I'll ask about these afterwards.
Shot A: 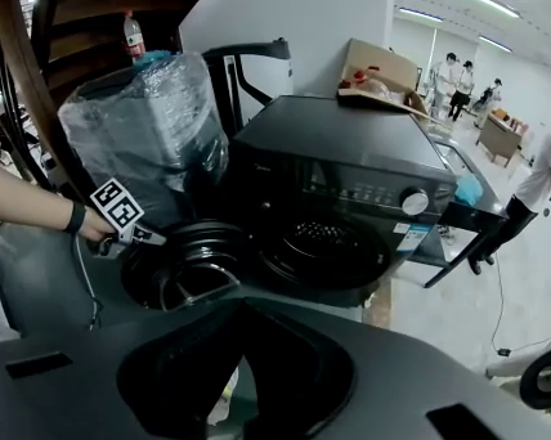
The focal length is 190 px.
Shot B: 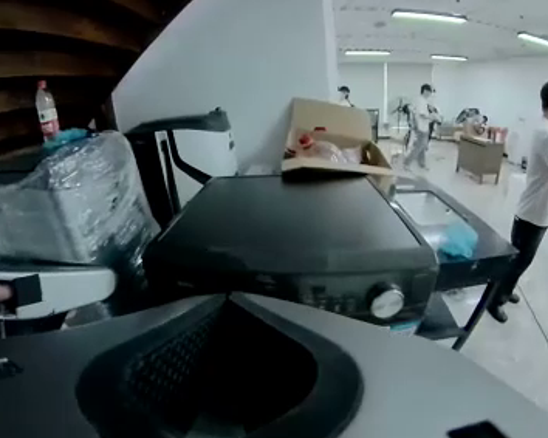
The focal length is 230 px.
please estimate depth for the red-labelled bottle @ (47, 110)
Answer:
50.0 centimetres
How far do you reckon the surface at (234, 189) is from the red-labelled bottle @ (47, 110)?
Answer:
71.4 centimetres
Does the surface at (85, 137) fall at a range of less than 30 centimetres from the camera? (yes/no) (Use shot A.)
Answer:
no
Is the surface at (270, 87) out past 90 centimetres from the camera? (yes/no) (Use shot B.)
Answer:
yes
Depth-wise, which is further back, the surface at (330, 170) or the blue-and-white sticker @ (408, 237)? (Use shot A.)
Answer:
the blue-and-white sticker @ (408, 237)
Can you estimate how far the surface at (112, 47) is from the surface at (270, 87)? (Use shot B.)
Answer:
111.1 centimetres
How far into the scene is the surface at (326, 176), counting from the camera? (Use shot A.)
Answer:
45.0 centimetres
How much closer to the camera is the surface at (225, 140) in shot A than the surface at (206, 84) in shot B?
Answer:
43.1 centimetres
